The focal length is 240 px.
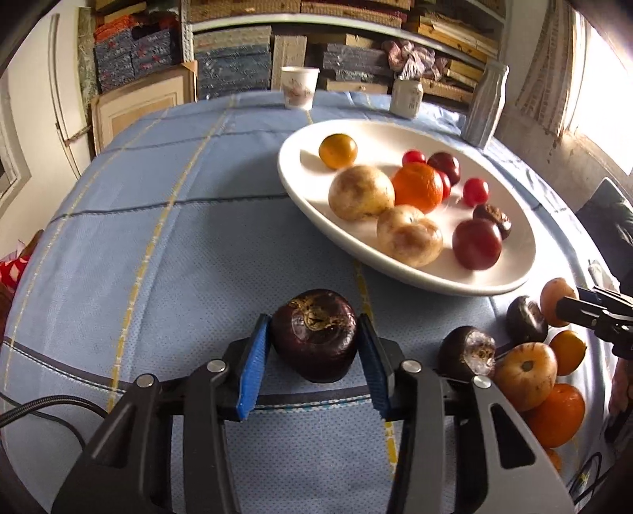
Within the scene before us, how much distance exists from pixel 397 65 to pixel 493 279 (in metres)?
1.326

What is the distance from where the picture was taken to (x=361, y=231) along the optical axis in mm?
168

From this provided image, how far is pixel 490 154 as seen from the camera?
38.3 cm

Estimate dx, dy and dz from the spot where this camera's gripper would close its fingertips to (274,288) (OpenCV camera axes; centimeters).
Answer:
(-2.4, -1.7, 2.0)

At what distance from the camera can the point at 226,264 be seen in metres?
0.159

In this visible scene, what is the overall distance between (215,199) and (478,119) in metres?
0.516

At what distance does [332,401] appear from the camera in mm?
109

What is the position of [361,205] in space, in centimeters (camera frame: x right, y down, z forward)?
(3.1, -3.5, 15.0)

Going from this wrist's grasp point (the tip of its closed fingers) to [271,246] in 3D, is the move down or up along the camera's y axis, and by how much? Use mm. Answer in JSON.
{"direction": "up", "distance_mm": 45}

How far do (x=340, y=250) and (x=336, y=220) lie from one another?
2.2 centimetres

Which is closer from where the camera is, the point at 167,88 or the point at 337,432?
the point at 337,432

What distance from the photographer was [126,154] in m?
0.267

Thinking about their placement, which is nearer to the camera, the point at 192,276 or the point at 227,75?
the point at 192,276

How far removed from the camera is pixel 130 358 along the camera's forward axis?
108 millimetres

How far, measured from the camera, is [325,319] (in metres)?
0.111

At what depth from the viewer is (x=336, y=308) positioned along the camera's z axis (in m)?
0.115

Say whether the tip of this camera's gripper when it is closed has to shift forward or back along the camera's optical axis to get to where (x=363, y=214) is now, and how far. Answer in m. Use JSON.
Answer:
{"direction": "forward", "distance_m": 0.026}

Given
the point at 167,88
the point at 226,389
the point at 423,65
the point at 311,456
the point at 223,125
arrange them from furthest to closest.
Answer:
the point at 423,65
the point at 167,88
the point at 223,125
the point at 311,456
the point at 226,389

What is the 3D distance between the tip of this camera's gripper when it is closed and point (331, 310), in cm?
2.2

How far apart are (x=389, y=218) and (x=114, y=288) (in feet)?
0.654

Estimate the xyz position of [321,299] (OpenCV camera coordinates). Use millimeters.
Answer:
(4, 19, 120)

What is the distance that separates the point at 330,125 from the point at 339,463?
0.297 m

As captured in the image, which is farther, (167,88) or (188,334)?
(167,88)

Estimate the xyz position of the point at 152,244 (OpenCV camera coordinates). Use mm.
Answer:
(-129, -13, 165)

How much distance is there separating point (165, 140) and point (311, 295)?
0.356m

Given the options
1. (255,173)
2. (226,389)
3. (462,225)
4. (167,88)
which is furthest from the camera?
(167,88)

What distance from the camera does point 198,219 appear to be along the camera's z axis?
0.186 m
